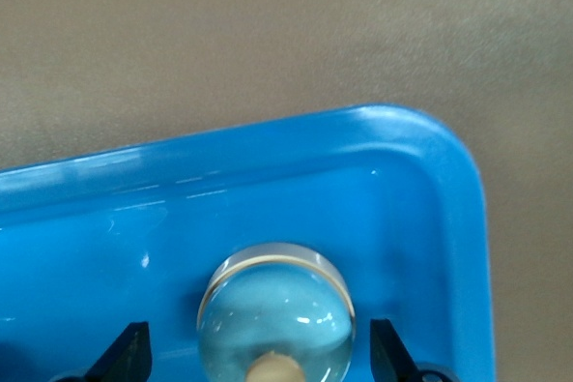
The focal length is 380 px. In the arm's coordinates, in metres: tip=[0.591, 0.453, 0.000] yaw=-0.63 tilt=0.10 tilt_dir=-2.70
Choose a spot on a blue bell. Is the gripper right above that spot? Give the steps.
Blue bell: pixel (277, 325)
Where the gripper would land: (259, 327)
Error right in the image ≈ 0.010 m
Error up in the image ≈ 0.022 m
Image right, in the arm's axes = (cos(yaw), sin(yaw)) = (cos(-0.63), sin(-0.63)) = (0.808, -0.589)
Image up, in the arm's axes = (-sin(yaw), cos(yaw)) = (0.589, 0.808)
Move = error right × image right + error up × image up = 0.010 × (0.808, -0.589) + 0.022 × (0.589, 0.808) = (0.021, 0.012) m
New position = tip + move = (0.591, 0.453) + (0.021, 0.012) = (0.612, 0.465) m
Distance to move = √(0.021² + 0.012²) = 0.024 m
Lined up (within 0.02 m)? 0.024 ≥ 0.02, so no
